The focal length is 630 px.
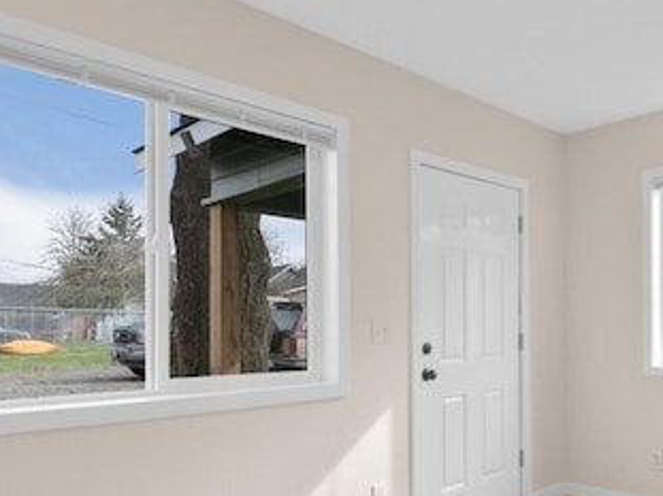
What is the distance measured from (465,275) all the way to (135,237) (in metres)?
1.82

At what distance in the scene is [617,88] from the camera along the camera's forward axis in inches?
134

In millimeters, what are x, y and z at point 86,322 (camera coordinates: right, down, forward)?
(-877, 289, 2498)

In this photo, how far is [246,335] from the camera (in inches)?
113

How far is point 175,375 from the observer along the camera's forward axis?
8.61ft

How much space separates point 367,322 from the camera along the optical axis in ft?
10.2

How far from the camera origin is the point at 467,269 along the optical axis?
3.63m

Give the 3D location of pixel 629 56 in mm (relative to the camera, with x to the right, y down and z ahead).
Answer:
(1464, -938, 3015)

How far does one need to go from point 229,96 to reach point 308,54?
48 centimetres

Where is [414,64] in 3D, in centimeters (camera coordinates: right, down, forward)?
(44, -92, 331)

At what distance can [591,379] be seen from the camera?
12.9 ft

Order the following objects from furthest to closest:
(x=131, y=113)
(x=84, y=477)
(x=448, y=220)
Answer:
(x=448, y=220)
(x=131, y=113)
(x=84, y=477)

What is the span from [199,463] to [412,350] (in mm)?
1241

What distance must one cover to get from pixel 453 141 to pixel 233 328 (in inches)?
64.6

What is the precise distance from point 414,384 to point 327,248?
0.86 meters

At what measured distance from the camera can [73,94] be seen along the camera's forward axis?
257 cm

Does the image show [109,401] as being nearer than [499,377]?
Yes

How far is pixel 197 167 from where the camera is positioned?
2.80 meters

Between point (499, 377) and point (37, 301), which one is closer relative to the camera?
point (37, 301)

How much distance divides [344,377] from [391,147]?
119 cm

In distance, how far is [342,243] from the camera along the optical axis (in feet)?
9.93

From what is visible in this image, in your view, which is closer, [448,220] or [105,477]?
[105,477]

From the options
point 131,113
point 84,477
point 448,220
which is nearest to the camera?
point 84,477
